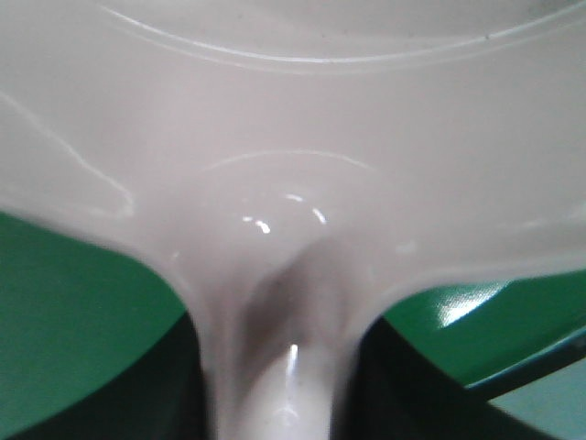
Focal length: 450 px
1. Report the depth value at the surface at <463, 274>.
0.150 m
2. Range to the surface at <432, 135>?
0.115 m
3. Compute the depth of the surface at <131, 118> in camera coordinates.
0.115 m
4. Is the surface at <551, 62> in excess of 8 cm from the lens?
yes
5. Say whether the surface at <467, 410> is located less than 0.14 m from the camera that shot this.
yes
